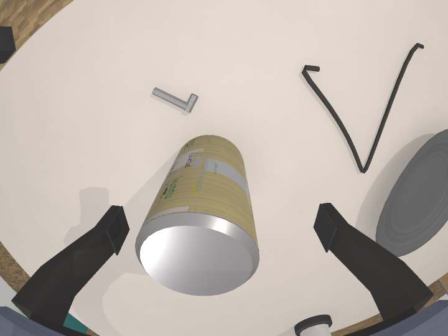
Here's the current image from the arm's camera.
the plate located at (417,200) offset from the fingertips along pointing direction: 9.0 cm
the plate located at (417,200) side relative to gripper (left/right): right
